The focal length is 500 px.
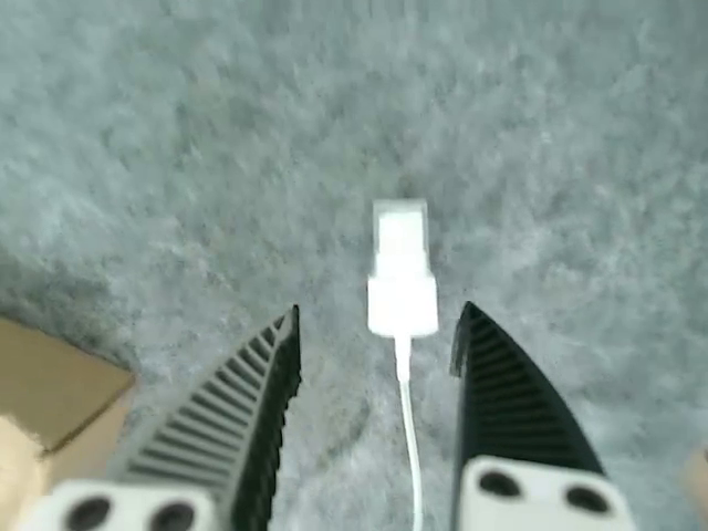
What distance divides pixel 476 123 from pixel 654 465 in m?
0.141

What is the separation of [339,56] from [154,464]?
13.1cm

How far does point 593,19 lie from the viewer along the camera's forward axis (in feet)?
0.498

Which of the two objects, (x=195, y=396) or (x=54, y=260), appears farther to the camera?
(x=54, y=260)

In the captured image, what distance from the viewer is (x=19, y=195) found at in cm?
18.0

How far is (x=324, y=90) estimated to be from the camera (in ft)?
0.537

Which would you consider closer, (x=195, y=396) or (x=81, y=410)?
(x=195, y=396)

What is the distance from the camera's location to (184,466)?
0.082m

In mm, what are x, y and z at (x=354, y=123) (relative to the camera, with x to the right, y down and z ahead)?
(1, -49, 165)

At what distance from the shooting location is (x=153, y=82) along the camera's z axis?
16.6cm

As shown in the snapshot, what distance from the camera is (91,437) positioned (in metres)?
0.155

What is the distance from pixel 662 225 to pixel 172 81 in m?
0.169

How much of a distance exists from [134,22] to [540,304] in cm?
16.5

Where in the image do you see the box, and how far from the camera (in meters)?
[50, 387], 0.154 meters

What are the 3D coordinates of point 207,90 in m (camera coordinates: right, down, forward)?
(-0.048, -0.060, 0.166)

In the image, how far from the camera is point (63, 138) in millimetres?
173

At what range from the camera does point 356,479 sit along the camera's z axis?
0.651 ft
